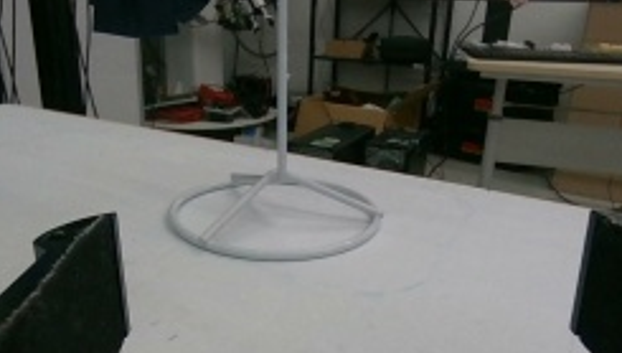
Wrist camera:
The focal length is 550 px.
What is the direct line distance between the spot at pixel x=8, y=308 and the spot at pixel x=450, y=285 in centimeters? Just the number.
24.5
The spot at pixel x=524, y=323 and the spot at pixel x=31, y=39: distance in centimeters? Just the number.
166.7
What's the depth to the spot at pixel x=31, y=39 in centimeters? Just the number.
157.8
